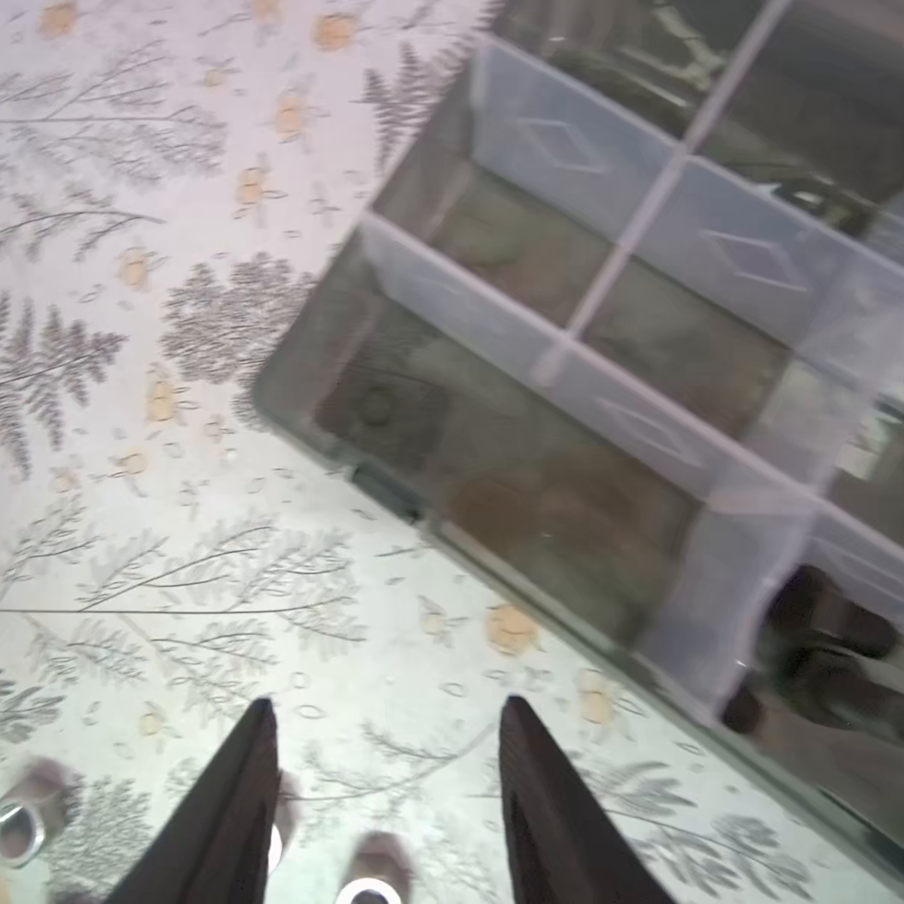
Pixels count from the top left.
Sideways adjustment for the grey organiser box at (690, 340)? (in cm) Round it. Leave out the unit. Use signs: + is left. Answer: -12
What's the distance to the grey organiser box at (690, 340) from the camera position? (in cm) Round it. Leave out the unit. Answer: 20
